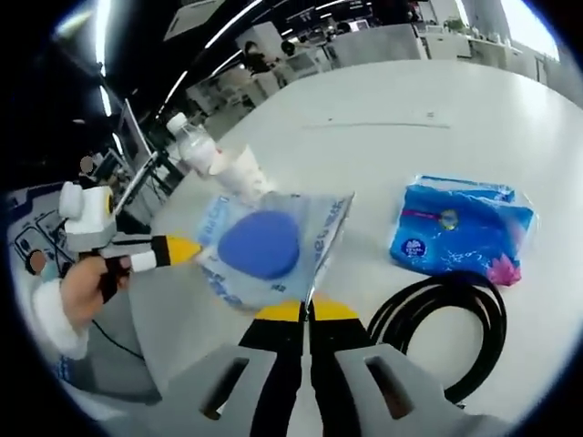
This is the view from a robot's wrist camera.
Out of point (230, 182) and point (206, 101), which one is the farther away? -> point (206, 101)
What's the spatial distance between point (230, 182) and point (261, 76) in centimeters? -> 369.3
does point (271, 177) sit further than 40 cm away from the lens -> no
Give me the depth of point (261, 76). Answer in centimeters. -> 287.3
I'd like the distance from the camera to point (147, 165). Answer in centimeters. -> 47.2
